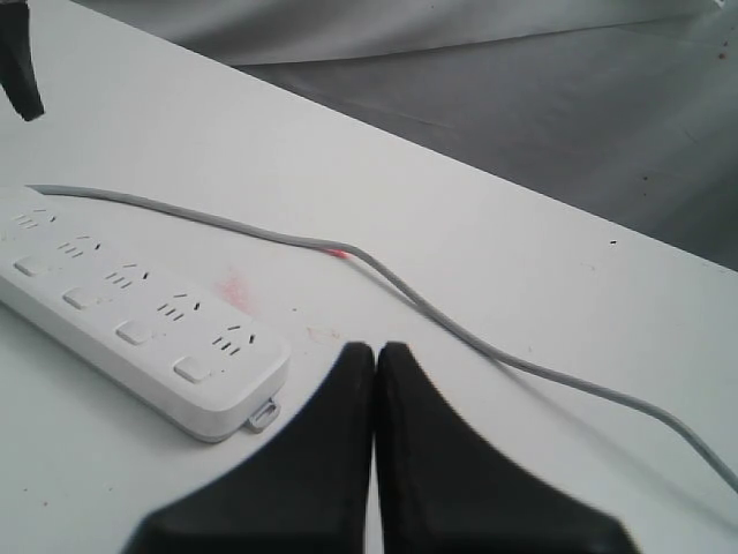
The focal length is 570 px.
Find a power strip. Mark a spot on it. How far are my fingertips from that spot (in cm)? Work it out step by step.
Where the fingertips would meet: at (375, 412), depth ≈ 12.0 cm
Power strip: at (180, 349), depth ≈ 30.9 cm
Forward = object depth - fingertip depth = 30.9 - 12.0 = 18.9 cm
Right of the fingertips ≈ -10.3 cm
Down from the fingertips ≈ 1.8 cm
Distance = sqrt(forward^2 + right^2 + down^2) = sqrt(18.9^2 + (-10.3)^2 + 1.8^2) = 21.6 cm
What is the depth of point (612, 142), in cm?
111.8
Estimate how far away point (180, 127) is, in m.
0.60
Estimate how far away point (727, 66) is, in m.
0.99
